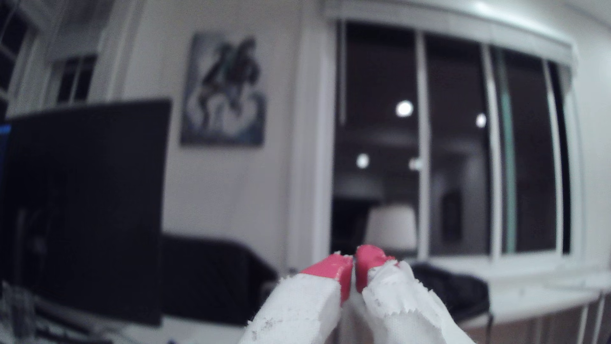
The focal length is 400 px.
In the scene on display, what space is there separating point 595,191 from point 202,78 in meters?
1.695

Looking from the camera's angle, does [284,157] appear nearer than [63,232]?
No

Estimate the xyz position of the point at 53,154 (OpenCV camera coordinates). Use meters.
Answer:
(-0.482, -0.047, 0.546)

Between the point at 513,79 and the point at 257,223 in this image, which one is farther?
the point at 513,79

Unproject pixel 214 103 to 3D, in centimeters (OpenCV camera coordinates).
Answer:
(-36.7, -26.2, 128.8)

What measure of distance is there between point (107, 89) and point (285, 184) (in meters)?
0.786

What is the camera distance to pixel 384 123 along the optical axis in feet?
4.484

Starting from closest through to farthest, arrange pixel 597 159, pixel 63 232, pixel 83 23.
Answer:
pixel 63 232 → pixel 83 23 → pixel 597 159

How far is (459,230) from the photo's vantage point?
136.1 cm

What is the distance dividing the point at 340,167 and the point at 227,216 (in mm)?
411

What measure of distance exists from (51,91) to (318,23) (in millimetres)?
1152

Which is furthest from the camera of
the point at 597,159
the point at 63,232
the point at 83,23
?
the point at 597,159

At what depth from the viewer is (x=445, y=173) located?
1.377 m

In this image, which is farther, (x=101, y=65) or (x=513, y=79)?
(x=513, y=79)

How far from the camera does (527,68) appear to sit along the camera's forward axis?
144.9 cm

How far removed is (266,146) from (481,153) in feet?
2.632

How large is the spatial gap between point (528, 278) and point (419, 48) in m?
0.965

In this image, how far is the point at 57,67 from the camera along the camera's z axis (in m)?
1.220

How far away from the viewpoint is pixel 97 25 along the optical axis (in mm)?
1253

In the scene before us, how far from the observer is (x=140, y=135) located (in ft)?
1.865

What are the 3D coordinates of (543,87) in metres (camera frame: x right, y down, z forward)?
(0.999, -0.420, 1.454)

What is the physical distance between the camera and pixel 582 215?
1.320 meters

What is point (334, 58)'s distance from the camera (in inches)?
53.37
